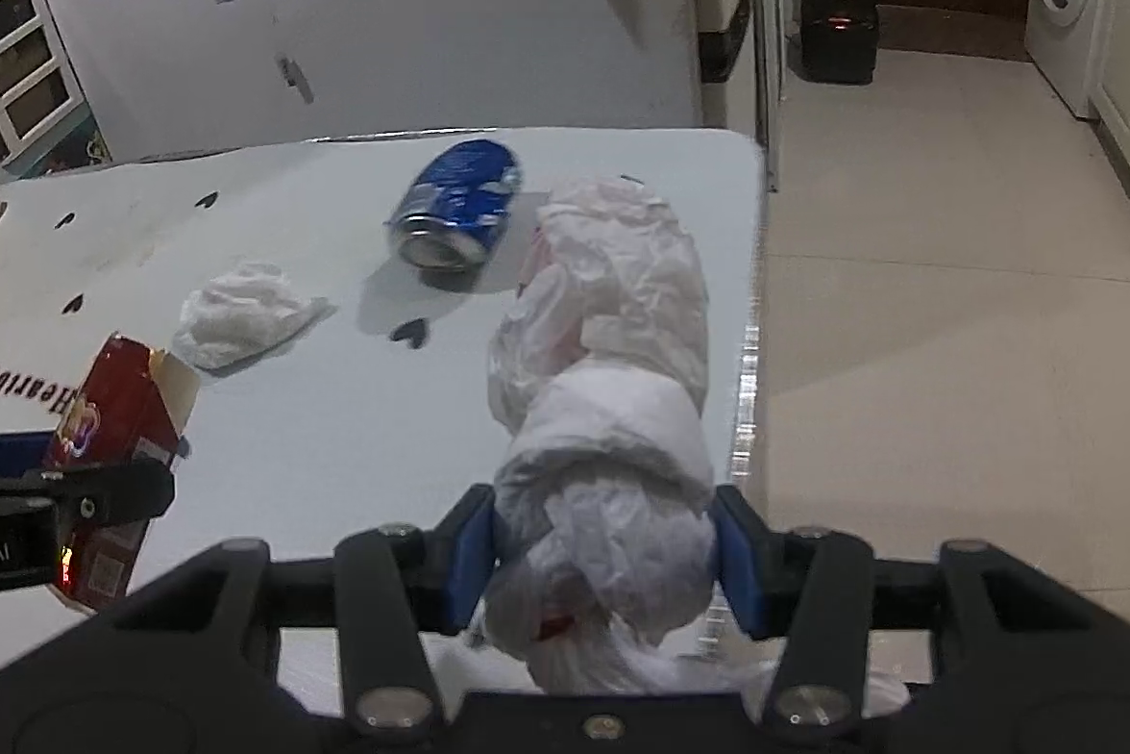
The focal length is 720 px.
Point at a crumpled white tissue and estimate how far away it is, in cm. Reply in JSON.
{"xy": [242, 317], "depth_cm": 43.6}
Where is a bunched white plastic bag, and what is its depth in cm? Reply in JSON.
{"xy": [614, 388], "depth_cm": 12.5}
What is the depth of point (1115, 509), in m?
1.010
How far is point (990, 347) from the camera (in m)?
1.321
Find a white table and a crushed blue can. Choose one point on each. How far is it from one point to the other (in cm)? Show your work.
White table: pixel (326, 388), depth ≈ 42.0 cm
Crushed blue can: pixel (455, 215), depth ≈ 44.3 cm
Gap across the image ≈ 13.4 cm
Depth gap = 44.3 - 42.0 = 2.3 cm
Distance = sqrt(gap across the image^2 + depth gap^2) = sqrt(13.4^2 + 2.3^2) = 13.6 cm
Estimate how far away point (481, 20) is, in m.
0.842
